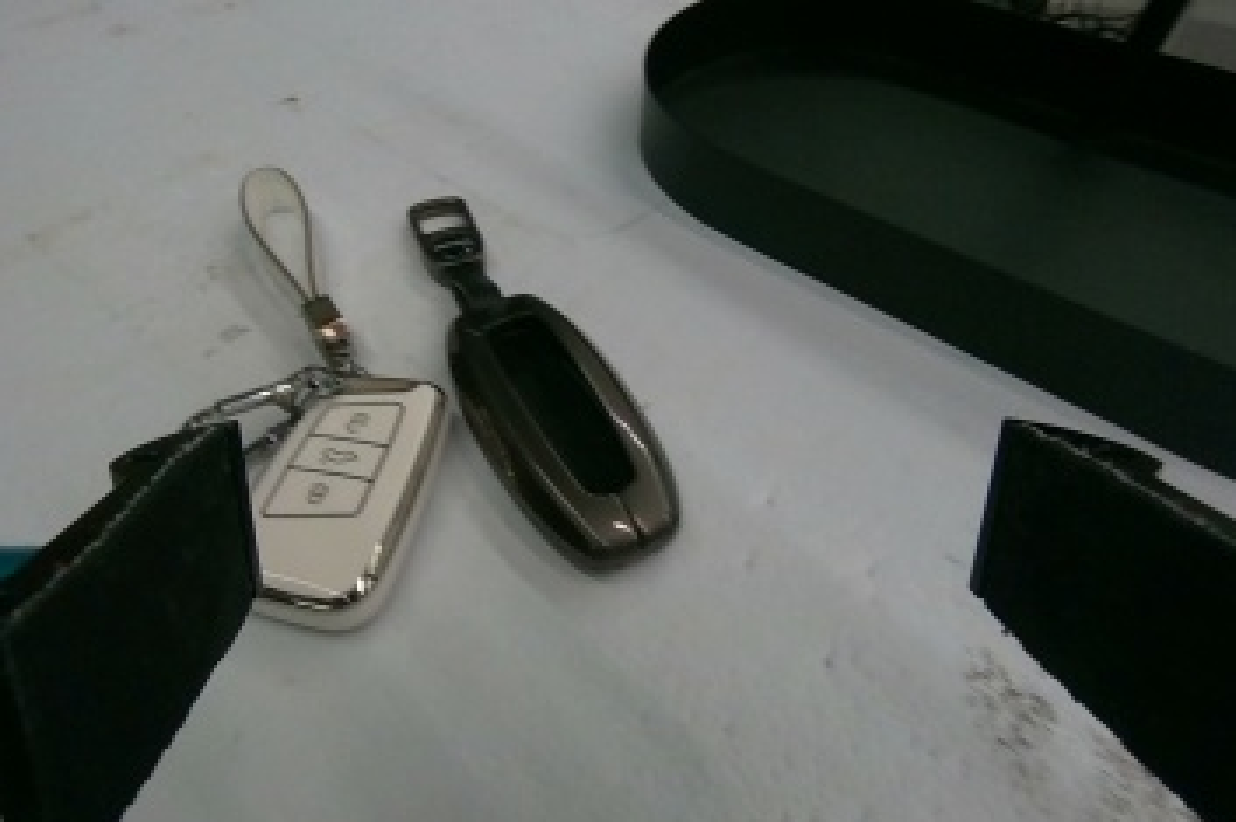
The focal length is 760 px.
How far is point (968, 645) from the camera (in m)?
0.17
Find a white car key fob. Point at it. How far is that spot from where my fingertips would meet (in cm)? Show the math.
Where the fingertips would meet: at (591, 476), depth ≈ 11.2 cm
White car key fob: at (337, 491), depth ≈ 17.8 cm
Ahead = object depth − fingertip depth = 17.8 − 11.2 = 6.6 cm
Right of the fingertips ≈ -5.4 cm
Down from the fingertips ≈ 0.8 cm
Straight-line distance = √(ahead² + right² + down²) = √(6.6² + (-5.4)² + 0.8²) = 8.6 cm
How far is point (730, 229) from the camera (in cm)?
25.6
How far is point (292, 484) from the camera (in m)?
0.18
